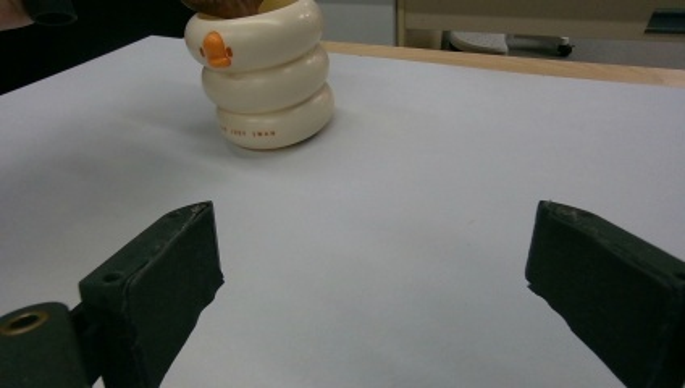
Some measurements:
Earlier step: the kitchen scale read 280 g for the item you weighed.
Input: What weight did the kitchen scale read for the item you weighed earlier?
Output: 280 g
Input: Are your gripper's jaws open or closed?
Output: Open
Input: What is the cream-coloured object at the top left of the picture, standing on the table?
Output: A ringed cup with an orange beak
Input: how far the spot at 113,204 from the cup @ 265,89
Use centimeters. Just the number.
Output: 13.9
Input: Which one is closer up, the spot at 259,214 or the spot at 189,149?
Output: spot at 259,214
Input: The cup @ 265,89: more than 40 cm from the lens or not?
Output: no
Input: Need depth of the spot at 637,78 from the camera. Use centimeters. Just the number.
Output: 35.7
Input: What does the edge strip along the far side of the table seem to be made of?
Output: Wood
